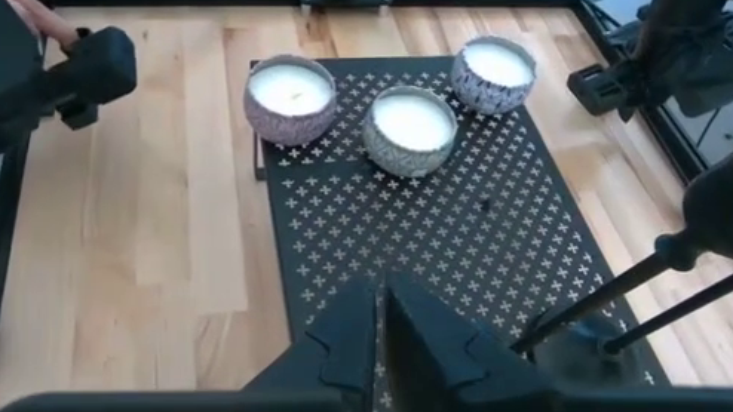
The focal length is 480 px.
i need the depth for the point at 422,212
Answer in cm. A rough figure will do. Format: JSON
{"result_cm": 32}

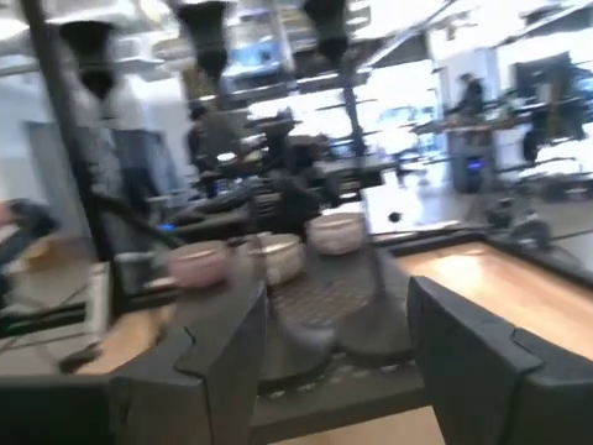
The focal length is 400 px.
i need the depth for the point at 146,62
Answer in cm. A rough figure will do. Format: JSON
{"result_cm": 463}

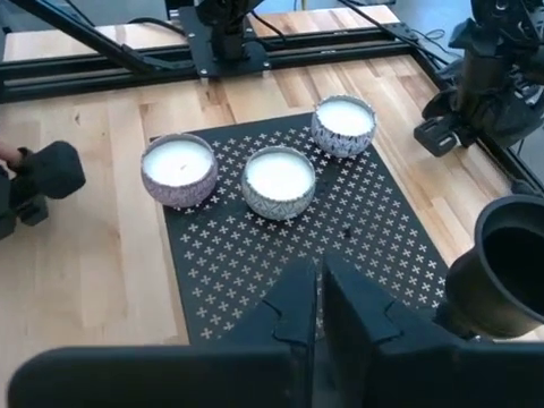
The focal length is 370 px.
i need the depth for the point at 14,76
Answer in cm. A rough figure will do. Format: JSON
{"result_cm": 59}

